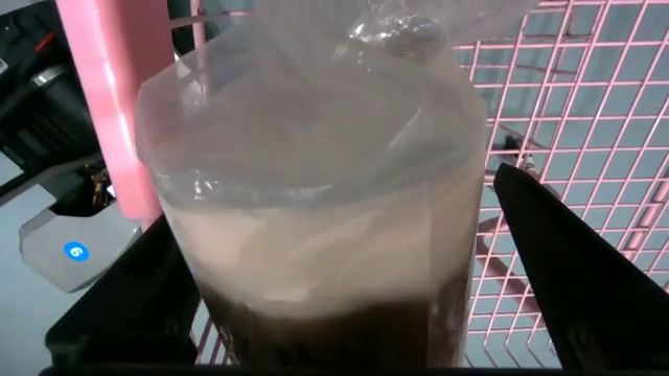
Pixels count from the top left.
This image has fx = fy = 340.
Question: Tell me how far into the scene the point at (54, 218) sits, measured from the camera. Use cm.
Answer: Maybe 66.8 cm.

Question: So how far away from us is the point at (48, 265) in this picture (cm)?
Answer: Estimated at 71.4 cm.

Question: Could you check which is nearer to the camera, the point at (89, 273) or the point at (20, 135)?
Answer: The point at (20, 135) is closest.

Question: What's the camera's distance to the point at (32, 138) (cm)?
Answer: Somewhere near 61.2 cm.

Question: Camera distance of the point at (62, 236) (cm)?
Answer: Approximately 68.4 cm.

